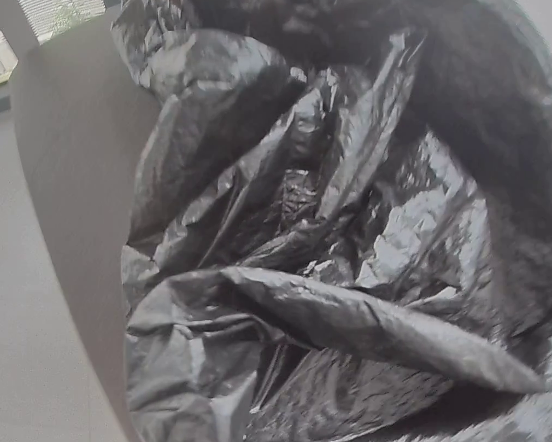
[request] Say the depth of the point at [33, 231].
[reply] Maybe 50.4 cm.
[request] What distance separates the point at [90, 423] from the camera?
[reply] Roughly 35.5 cm.
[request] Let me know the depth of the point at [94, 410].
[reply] I'd estimate 36.9 cm.
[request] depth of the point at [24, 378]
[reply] It's 35.3 cm away.
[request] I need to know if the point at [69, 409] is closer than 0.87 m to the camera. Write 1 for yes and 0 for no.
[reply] 1
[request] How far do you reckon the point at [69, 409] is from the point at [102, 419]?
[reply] Just about 7.3 cm.
